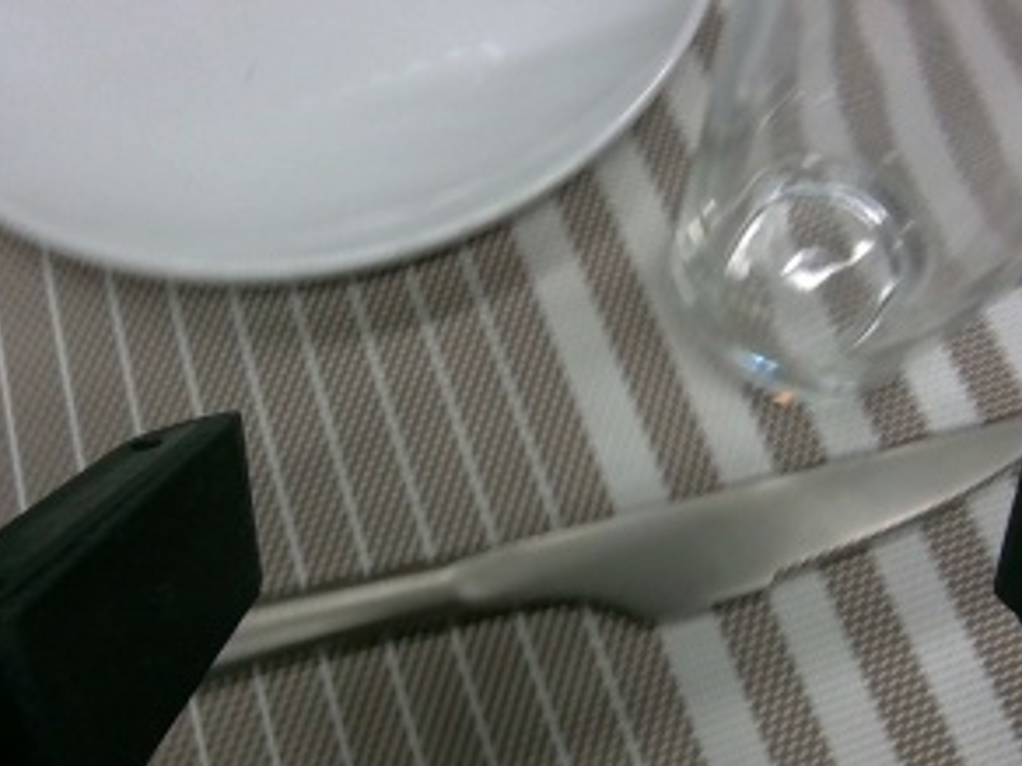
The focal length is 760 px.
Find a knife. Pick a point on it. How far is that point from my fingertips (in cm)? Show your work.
Where the fingertips would meet: at (621, 470), depth ≈ 11.4 cm
Knife: at (652, 564), depth ≈ 14.7 cm
Ahead = object depth - fingertip depth = 14.7 - 11.4 = 3.3 cm
Right of the fingertips ≈ 0.9 cm
Down from the fingertips ≈ 2.1 cm
Total distance = √(ahead² + right² + down²) = √(3.3² + 0.9² + 2.1²) = 4.0 cm
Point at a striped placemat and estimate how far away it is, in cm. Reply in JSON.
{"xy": [481, 400], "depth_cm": 16.1}
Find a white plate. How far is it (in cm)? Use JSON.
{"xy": [215, 141], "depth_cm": 17.2}
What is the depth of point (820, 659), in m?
0.146
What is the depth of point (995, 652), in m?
0.146
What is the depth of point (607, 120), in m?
0.158
